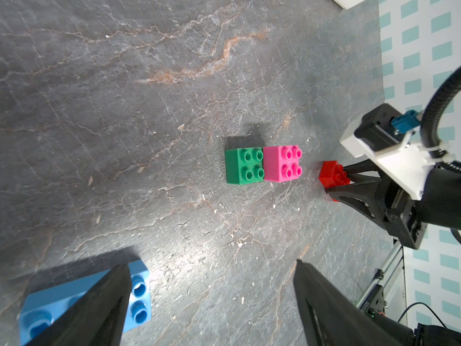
Would moving the gripper 30 mm in its pointing direction leave it still before the long blue brick near (x=139, y=292)? Answer yes or no.
Answer:
No
Is the pointing axis of your fingers within 29 mm of the long blue brick near (x=139, y=292)? Answer yes or no.
Answer:
No
Tell me the distance from the camera to the green brick near (x=243, y=166). Report lengths in millimetres. Roughly is fine.
Answer:
181 mm, roughly.
What is the two-direction offset between the gripper axis and the green brick near (x=243, y=166) (millimetres)? Roughly is fine.
Answer:
Correction is 32 mm to the right and 8 mm up.
